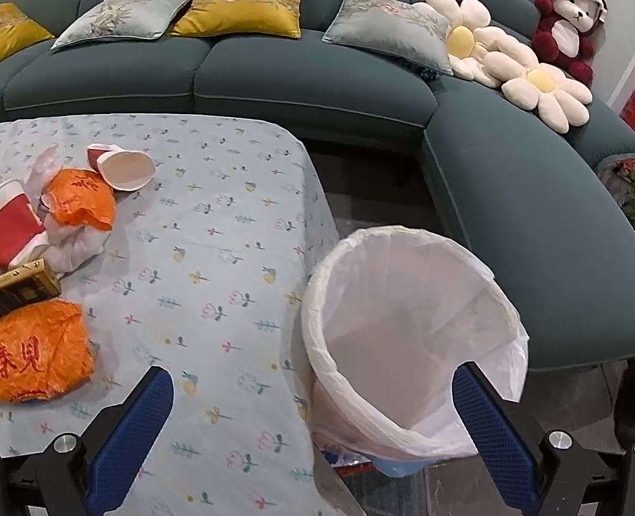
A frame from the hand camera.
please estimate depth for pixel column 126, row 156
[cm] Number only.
35
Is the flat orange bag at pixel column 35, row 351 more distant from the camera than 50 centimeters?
no
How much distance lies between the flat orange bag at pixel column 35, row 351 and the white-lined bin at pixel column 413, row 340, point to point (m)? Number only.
0.48
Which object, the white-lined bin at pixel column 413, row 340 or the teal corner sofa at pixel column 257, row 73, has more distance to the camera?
teal corner sofa
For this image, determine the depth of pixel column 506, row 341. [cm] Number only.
34
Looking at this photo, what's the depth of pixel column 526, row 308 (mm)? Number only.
514
